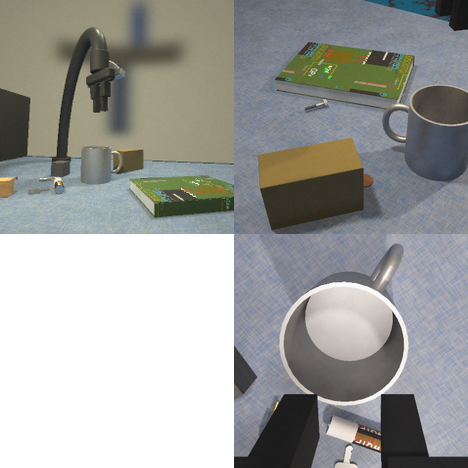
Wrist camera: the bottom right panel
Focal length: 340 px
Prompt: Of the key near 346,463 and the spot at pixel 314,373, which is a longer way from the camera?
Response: key near 346,463

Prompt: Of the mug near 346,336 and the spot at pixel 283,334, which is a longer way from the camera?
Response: mug near 346,336

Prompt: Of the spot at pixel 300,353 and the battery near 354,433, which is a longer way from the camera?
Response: battery near 354,433

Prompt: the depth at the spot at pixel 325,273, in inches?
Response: 13

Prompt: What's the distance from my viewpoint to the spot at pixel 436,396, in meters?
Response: 0.36

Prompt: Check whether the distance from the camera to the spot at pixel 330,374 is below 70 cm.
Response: Yes.

